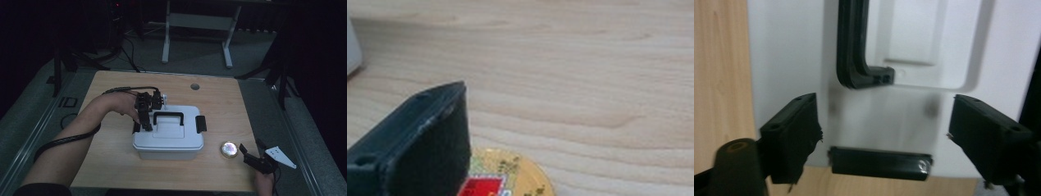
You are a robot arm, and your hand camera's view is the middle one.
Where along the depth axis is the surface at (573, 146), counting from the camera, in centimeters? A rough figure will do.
Maybe 20 cm.

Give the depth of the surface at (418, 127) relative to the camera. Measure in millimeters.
79 mm from the camera.

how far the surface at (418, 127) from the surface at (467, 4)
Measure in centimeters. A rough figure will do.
Around 32 cm.

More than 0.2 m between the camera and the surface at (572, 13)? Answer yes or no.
Yes

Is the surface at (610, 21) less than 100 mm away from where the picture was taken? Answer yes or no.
No

